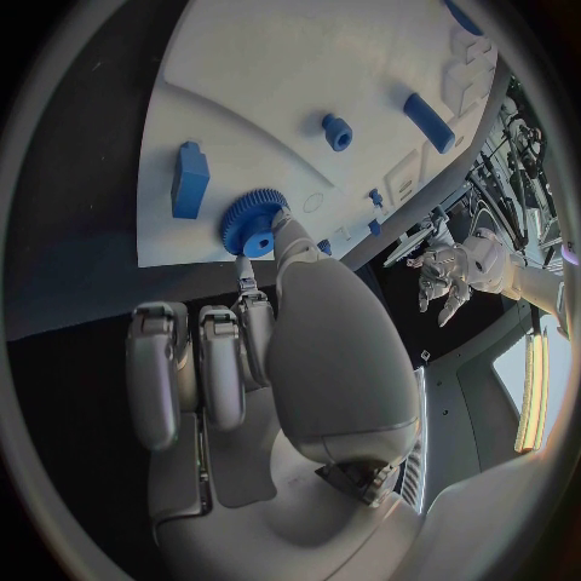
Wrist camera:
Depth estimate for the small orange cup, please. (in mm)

This image doesn't seem to have a small orange cup in it.

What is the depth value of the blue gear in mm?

113 millimeters

